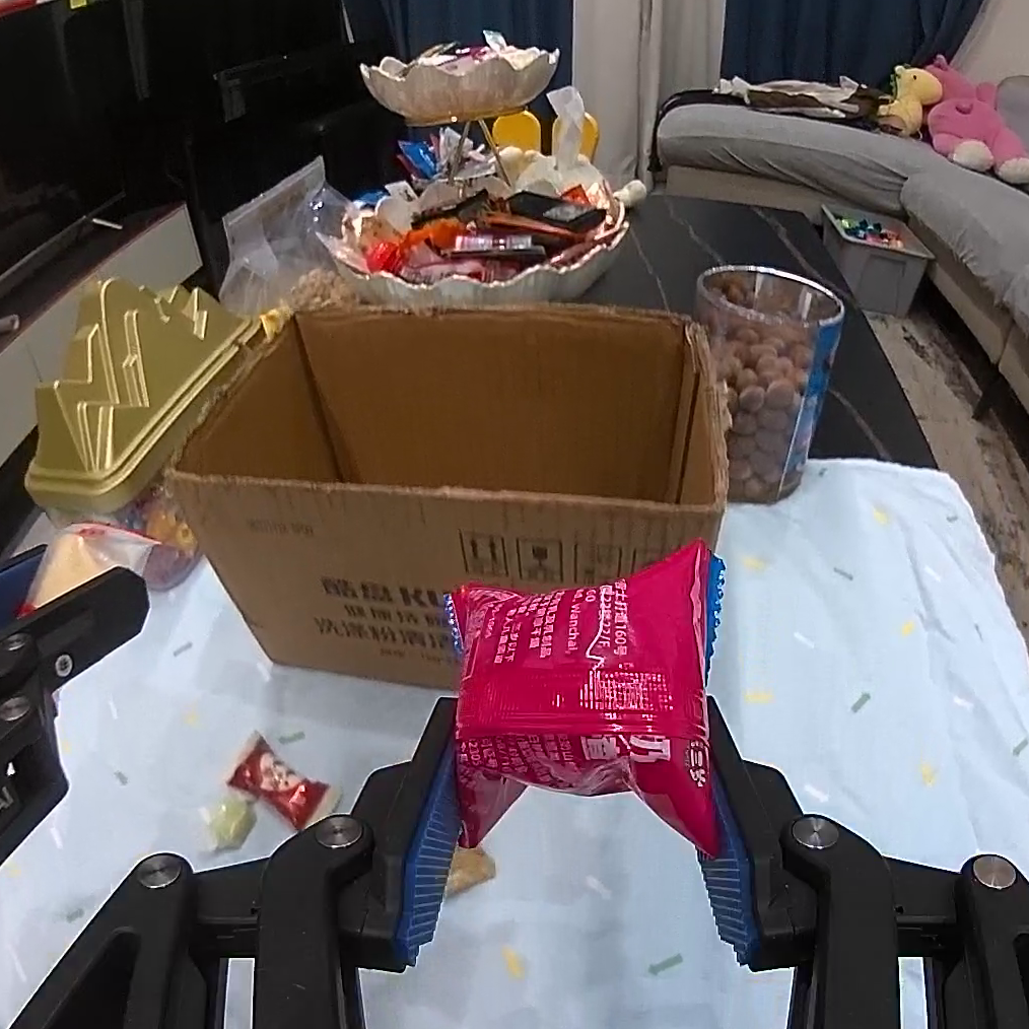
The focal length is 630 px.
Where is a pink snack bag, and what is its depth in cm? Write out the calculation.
Pixel: (585, 687)
Edges: (460, 696), (704, 699)
Size in pixels = √((704 - 460)² + (699 - 696)²) = 244 px
Real size ≈ 3.9 cm
Depth = focal length × real size / size in pixels = 630 × 3.9 / 244 = 10.1 cm
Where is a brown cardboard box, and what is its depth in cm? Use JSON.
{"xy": [393, 458], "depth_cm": 39.8}
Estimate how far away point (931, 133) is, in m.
1.642
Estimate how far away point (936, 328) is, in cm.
149.1
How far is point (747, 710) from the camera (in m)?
0.323
